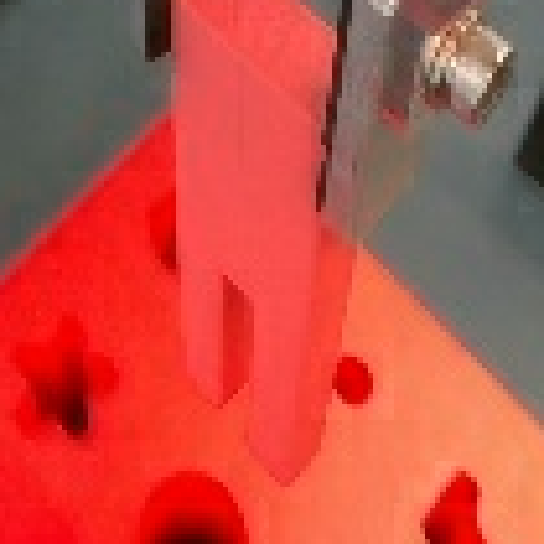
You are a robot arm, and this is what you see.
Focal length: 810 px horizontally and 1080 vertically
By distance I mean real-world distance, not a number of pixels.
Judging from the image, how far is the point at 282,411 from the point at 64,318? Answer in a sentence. The real-world distance between the point at 282,411 and the point at 64,318 is approximately 5.2 inches.
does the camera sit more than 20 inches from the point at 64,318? no
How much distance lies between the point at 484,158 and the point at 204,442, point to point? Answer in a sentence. The 3D distance between the point at 484,158 and the point at 204,442 comes to 8.1 inches.
